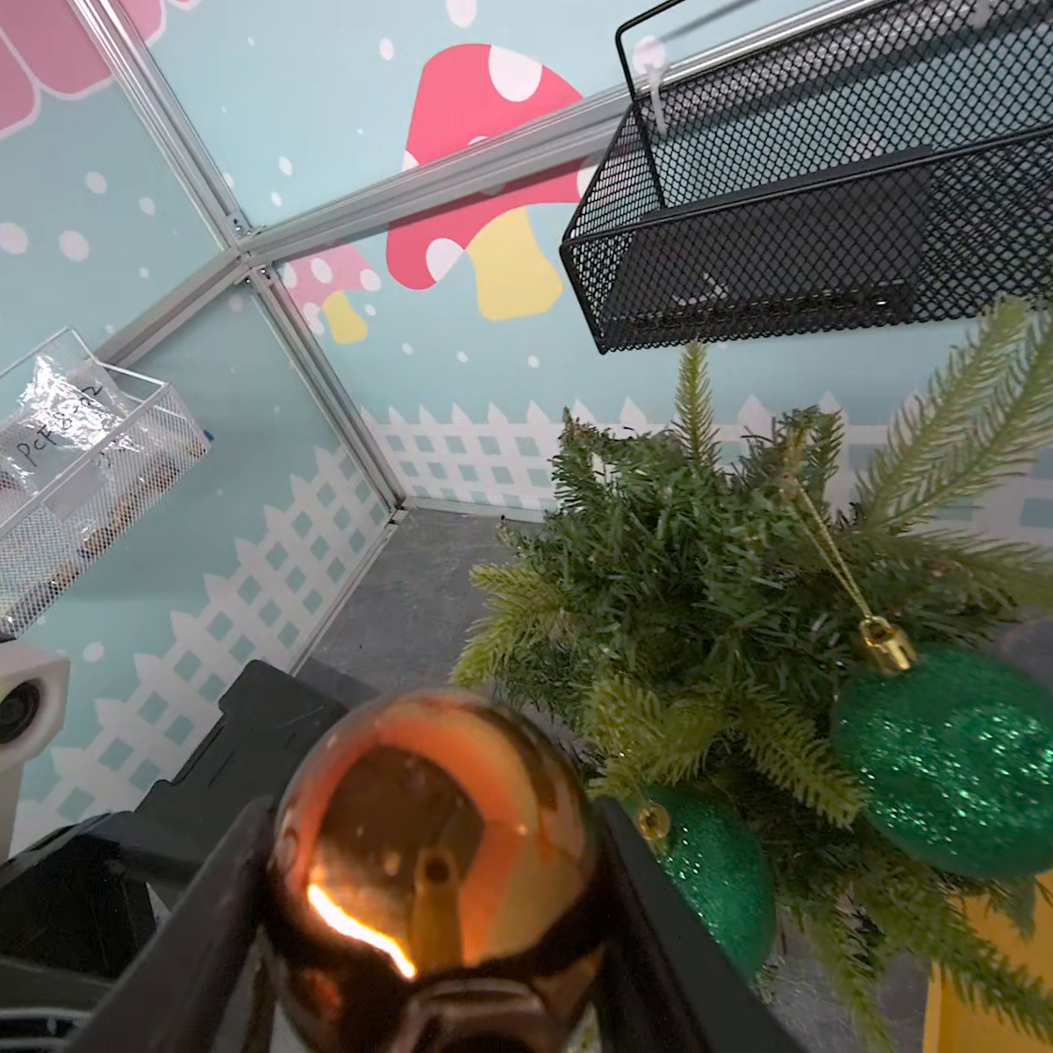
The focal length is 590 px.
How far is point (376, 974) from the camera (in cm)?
6.9
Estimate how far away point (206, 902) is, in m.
0.068
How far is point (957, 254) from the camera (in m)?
0.260
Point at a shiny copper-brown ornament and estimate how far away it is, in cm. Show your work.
Pixel: (438, 879)
Edge pixels: (270, 870), (602, 870)
Size in the image = 602 - 270 = 332 px
True size ~ 4.3 cm
Depth = focal length * true size / size in the image = 590 * 4.3 / 332 = 7.6 cm
